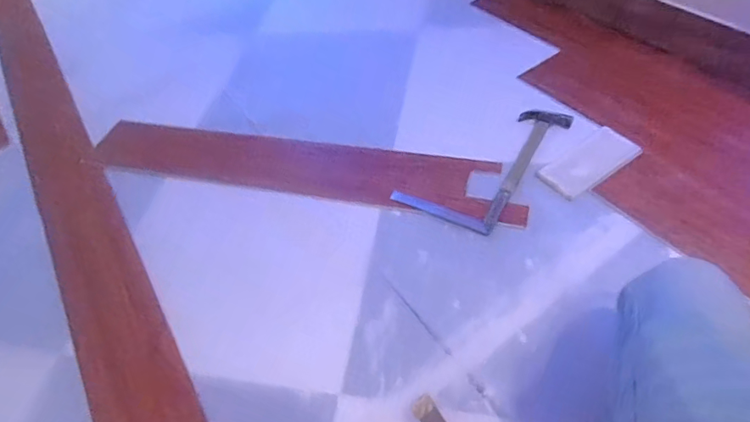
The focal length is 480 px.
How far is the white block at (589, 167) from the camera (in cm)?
109.4
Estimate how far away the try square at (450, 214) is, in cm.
108.6
